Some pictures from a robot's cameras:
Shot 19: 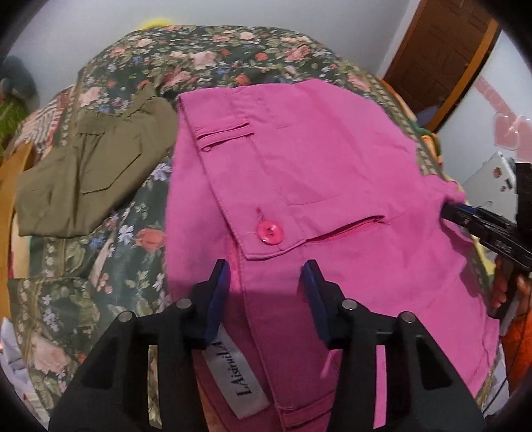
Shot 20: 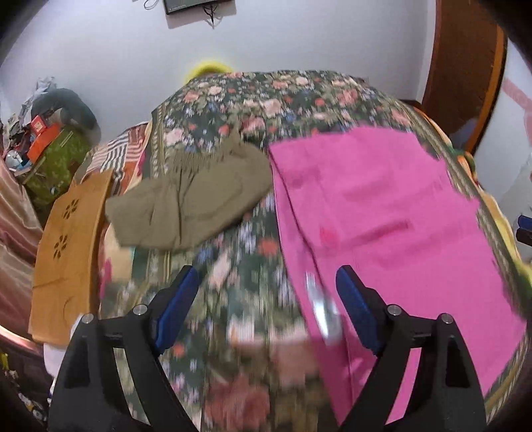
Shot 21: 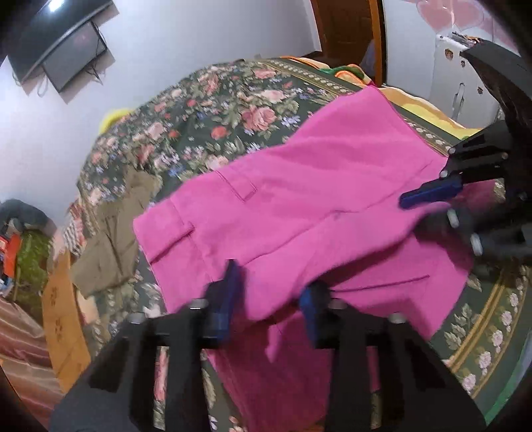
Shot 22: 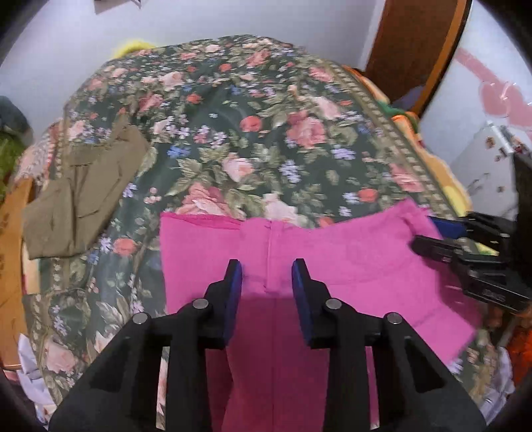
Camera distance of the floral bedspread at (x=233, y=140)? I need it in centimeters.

21.8 cm

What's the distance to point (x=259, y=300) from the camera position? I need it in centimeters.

11.2 cm

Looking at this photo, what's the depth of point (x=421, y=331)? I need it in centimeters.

11.0 cm

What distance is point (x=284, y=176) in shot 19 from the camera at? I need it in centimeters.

15.2 cm

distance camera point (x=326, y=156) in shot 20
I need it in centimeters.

26.2 cm

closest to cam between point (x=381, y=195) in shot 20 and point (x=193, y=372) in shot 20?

Point (x=193, y=372) in shot 20

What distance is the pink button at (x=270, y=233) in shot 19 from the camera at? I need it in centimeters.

12.2 cm

